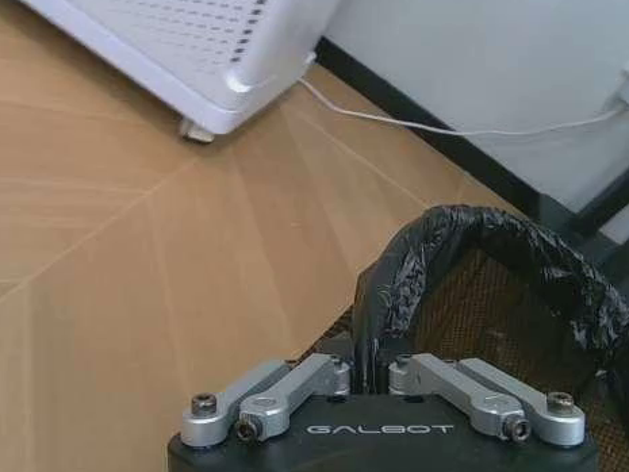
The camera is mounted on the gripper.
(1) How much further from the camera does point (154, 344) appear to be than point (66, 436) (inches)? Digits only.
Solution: 3.7
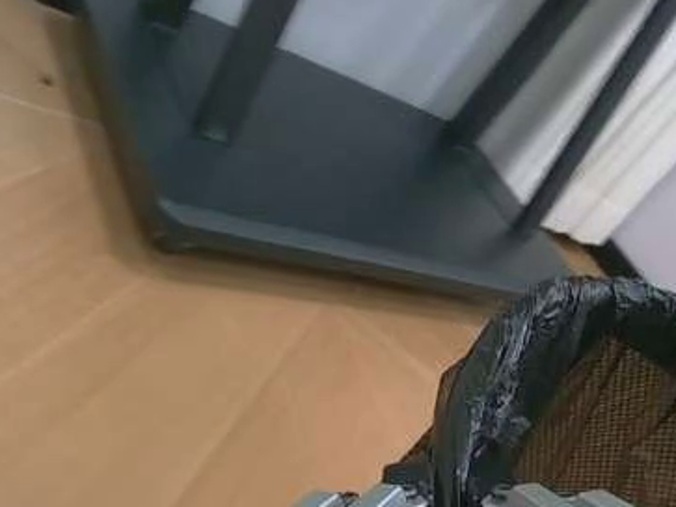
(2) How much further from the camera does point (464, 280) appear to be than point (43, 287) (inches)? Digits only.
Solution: 10.1
